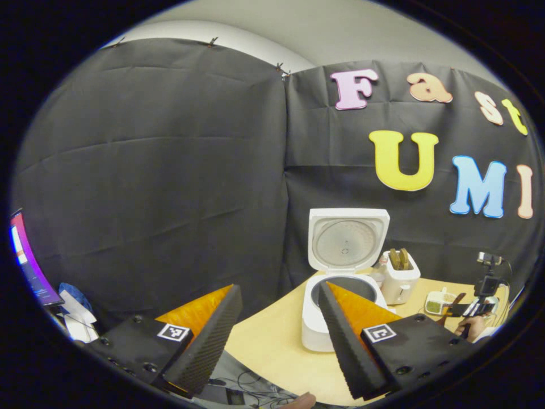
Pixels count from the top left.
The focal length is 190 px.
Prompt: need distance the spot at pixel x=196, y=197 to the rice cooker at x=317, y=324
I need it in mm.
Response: Just about 701 mm.

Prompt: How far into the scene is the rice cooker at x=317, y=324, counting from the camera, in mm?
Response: Its depth is about 333 mm.

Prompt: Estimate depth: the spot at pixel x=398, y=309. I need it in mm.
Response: Roughly 459 mm from the viewpoint.

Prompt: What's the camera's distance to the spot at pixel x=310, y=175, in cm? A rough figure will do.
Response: Close to 106 cm.

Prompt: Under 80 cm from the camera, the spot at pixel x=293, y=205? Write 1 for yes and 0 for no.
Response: 0

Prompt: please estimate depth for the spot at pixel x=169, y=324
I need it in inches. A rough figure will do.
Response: Its depth is about 3 in.

